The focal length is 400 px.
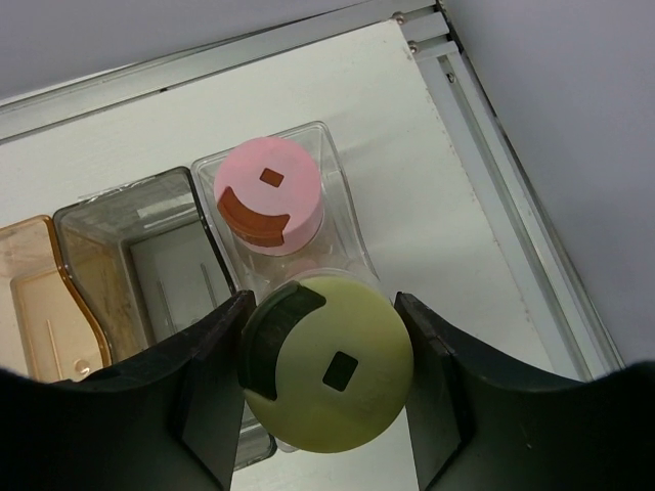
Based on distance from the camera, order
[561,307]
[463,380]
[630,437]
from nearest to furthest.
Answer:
1. [630,437]
2. [463,380]
3. [561,307]

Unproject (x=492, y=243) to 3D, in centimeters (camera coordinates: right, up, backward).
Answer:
(11.8, 0.0, -28.1)

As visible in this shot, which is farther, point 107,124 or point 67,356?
point 107,124

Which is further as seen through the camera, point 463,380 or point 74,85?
point 74,85

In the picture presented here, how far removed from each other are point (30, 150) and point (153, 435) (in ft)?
1.043

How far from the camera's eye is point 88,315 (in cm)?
22.2

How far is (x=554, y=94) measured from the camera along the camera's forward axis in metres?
0.268

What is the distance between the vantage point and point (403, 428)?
0.845 feet

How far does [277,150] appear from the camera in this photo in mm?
176

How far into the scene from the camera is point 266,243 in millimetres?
175

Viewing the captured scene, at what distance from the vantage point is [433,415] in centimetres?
9.2

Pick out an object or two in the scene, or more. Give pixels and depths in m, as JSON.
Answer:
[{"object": "pink-capped jar", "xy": [268, 197], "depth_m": 0.171}, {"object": "yellow-capped jar", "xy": [328, 373], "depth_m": 0.105}]

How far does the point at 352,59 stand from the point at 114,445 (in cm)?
31.0

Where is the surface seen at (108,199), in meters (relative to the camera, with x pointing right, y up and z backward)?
(-0.121, 0.025, -0.226)

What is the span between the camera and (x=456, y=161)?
292mm

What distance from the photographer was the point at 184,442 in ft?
0.255

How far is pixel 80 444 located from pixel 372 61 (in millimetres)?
314

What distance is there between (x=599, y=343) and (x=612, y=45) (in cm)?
19.2
